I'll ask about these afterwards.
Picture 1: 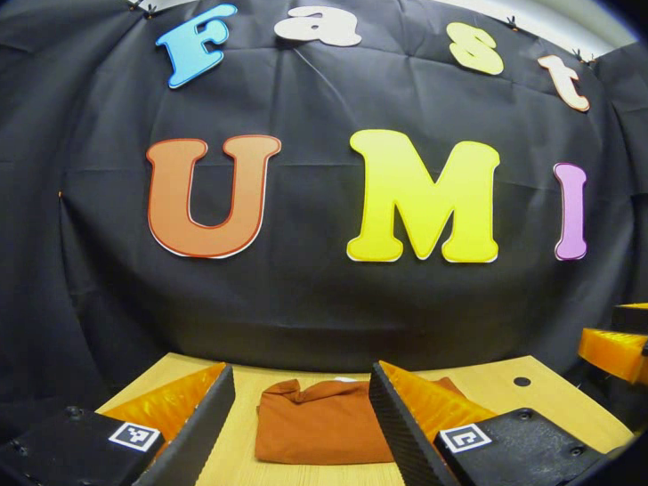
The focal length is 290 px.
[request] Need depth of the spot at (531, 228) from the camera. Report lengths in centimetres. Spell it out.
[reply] fifty-seven centimetres
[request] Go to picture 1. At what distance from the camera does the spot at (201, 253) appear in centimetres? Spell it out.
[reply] fifty-six centimetres
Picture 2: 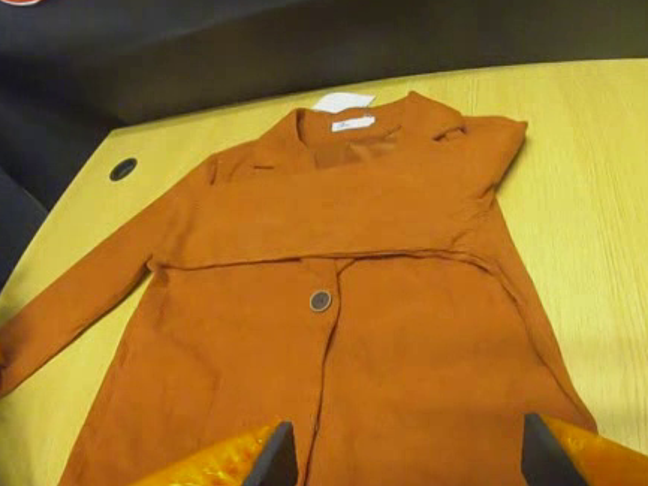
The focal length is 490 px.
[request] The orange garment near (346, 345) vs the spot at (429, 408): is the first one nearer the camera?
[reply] no
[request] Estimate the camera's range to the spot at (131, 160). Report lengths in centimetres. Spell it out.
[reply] eighty centimetres
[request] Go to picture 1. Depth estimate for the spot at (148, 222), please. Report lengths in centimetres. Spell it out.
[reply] fifty-six centimetres
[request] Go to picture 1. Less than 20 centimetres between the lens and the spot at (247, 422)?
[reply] no
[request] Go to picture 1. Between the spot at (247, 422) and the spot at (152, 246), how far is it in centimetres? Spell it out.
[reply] forty-seven centimetres
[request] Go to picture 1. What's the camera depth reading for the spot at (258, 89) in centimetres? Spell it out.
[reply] fifty-six centimetres
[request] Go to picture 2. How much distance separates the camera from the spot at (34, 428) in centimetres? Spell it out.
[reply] forty-five centimetres
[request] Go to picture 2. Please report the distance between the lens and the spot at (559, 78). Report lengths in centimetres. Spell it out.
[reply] fifty-five centimetres
